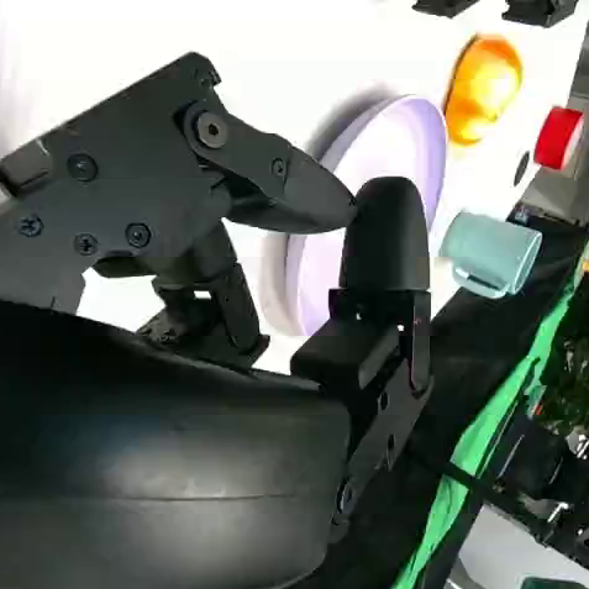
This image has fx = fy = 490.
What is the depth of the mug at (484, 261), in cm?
58.5
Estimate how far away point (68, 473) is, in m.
0.050
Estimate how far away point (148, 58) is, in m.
0.183
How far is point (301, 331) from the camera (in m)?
0.327
